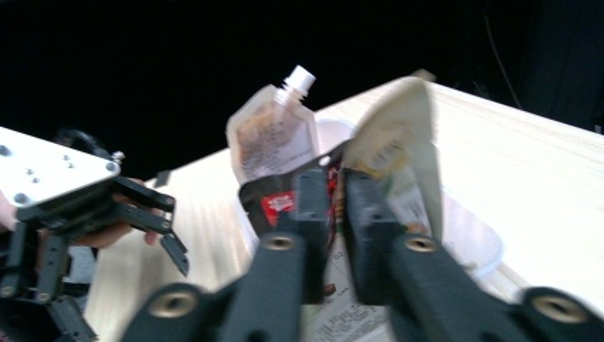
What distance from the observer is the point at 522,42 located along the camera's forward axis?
114.0cm

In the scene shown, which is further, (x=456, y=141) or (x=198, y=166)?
(x=198, y=166)

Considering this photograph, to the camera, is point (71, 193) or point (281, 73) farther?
point (281, 73)

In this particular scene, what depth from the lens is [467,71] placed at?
1.319m

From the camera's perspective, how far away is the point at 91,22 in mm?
852

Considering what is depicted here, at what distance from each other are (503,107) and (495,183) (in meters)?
0.184

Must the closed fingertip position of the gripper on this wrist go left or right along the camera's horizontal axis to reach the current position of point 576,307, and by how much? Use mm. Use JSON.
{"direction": "right", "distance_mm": 38}

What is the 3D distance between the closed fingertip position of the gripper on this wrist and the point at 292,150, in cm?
18.8

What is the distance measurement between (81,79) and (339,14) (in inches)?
32.85

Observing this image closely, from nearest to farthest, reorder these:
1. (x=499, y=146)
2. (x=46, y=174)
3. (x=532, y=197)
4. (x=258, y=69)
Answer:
1. (x=46, y=174)
2. (x=532, y=197)
3. (x=499, y=146)
4. (x=258, y=69)

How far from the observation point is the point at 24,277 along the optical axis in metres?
0.223

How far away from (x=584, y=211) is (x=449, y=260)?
31.4cm

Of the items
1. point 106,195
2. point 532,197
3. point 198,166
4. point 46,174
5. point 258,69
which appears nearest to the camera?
point 46,174

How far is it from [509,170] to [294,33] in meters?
0.863

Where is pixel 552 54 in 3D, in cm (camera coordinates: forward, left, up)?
(107.4, -87.5, 40.5)

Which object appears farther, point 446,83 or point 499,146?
point 446,83

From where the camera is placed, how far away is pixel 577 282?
23.2 centimetres

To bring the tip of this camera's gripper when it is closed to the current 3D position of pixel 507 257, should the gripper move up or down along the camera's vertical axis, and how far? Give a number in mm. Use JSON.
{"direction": "down", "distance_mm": 67}

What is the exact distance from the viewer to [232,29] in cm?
96.7

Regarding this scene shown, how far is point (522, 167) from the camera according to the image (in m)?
0.348

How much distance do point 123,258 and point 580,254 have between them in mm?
469

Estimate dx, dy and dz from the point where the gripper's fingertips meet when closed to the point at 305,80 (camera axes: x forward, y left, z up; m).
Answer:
(0.157, 0.005, 0.085)

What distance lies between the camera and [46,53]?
85.6 centimetres

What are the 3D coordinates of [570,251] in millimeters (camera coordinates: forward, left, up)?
(253, -221, -66)

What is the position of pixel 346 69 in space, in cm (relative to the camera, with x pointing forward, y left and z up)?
(115.0, -16.8, 37.8)

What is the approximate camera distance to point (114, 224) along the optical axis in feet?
0.984

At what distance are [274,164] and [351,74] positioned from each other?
968 millimetres
